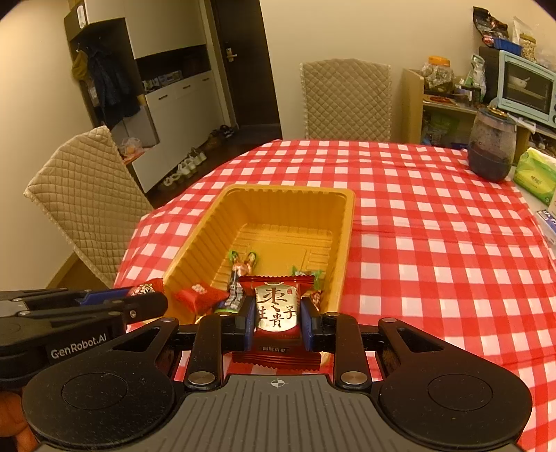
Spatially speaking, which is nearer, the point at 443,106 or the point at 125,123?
the point at 443,106

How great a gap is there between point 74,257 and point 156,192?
3.231ft

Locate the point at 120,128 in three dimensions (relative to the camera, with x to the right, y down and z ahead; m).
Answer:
(-1.432, -1.020, 1.910)

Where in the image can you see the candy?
[146, 288]

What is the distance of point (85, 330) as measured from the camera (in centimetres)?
9.1

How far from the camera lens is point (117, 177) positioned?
884 mm

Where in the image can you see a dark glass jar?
[492,150]

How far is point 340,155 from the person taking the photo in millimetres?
618

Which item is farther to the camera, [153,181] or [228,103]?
[228,103]

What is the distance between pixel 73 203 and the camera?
696 millimetres

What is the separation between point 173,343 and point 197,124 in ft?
9.770

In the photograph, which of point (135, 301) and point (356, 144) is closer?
point (135, 301)

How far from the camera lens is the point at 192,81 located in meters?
2.360

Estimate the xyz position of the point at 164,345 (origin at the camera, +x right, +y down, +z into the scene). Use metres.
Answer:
(-0.035, 0.033, 0.071)

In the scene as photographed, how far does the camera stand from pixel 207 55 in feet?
8.270

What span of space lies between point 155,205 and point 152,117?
817mm

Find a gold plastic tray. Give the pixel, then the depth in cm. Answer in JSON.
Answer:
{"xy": [348, 223], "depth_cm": 32.8}

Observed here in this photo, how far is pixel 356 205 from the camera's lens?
45.9 cm

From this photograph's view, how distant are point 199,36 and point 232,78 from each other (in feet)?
2.438

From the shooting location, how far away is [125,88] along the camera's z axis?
5.427ft
